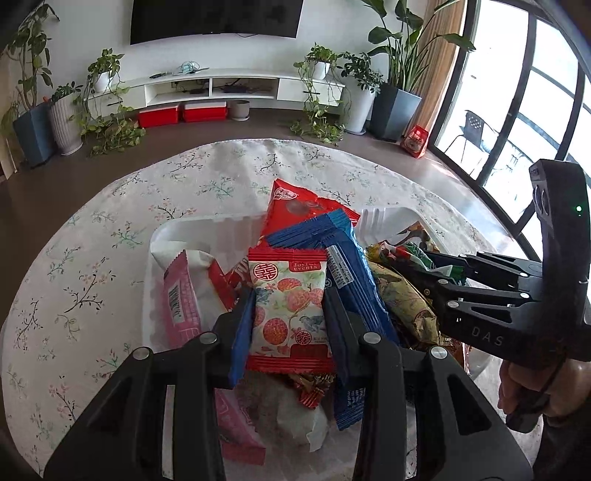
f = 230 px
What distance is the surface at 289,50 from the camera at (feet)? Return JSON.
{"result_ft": 4.8}

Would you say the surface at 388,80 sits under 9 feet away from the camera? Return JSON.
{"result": true}

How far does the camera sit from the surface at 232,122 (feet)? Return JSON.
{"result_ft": 5.4}

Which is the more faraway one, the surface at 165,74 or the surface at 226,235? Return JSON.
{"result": "surface at 165,74"}

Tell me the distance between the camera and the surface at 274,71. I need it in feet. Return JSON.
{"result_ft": 4.9}

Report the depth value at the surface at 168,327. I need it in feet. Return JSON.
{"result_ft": 0.3}

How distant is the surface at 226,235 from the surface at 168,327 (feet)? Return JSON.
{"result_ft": 0.3}

